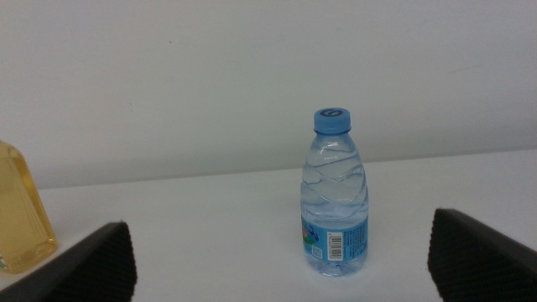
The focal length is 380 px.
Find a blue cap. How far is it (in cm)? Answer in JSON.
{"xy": [331, 117], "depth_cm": 31.2}
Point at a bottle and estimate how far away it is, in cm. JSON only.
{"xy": [334, 198], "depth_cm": 33.1}
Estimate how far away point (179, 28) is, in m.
0.567
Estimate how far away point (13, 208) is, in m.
0.426
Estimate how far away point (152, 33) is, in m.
0.570
